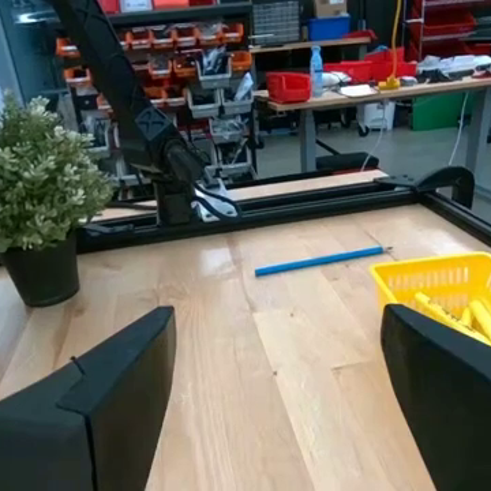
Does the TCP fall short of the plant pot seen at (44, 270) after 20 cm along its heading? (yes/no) Yes.
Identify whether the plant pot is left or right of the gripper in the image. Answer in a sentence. To grasp the plant pot, the jaws have to slide left.
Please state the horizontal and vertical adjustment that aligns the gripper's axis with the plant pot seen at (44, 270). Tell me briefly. You'd move 21.4 cm to the left and 13.2 cm down.
